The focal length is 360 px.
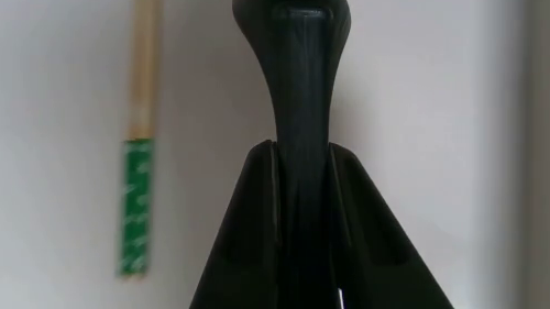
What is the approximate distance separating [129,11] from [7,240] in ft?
0.52

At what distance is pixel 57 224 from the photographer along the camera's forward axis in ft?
0.71

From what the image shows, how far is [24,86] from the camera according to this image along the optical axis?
0.21m

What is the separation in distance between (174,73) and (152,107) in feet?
0.08

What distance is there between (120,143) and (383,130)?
16.3 centimetres

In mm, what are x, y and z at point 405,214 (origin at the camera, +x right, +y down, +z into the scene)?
(80, 37, 217)

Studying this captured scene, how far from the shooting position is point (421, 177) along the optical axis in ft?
0.72

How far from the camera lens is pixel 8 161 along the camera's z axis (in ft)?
0.70

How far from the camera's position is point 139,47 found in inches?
8.73

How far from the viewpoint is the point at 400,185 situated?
0.22 meters

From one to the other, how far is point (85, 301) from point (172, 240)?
0.214 feet

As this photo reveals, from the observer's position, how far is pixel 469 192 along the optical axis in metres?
0.22

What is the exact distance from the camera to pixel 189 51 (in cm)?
22.3

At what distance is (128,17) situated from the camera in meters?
0.22

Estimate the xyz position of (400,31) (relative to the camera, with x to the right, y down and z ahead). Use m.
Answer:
(0.075, -0.073, 0.212)

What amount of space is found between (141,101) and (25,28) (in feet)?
0.25

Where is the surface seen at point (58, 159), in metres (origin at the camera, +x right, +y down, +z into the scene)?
(-0.132, 0.003, 0.217)

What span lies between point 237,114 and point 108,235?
10.8 cm
